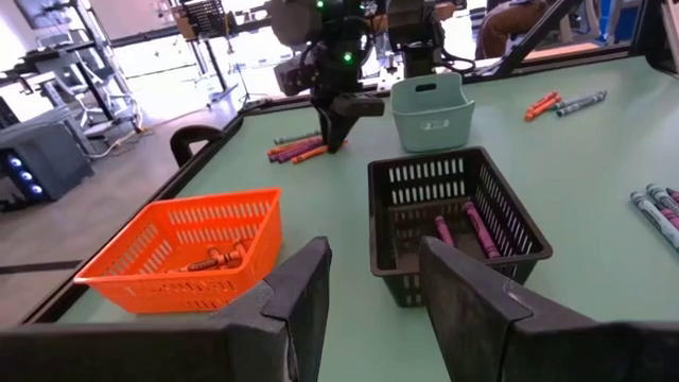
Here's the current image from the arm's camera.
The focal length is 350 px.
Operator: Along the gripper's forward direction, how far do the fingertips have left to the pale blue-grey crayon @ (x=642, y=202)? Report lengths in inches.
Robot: 6.9 inches.
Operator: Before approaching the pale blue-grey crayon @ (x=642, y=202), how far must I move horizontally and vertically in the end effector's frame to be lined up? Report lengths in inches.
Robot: 9.6 inches right; 1.9 inches down.
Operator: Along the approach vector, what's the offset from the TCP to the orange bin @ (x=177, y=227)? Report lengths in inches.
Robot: 9.5 inches.
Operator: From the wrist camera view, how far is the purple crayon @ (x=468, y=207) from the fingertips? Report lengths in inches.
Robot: 9.8 inches.
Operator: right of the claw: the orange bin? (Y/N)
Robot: N.
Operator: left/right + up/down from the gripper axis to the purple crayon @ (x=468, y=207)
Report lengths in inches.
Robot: 4.4 inches right; 2.7 inches down.
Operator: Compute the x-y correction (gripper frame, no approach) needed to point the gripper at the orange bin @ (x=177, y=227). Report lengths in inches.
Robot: 7.5 inches left; 4.1 inches down.
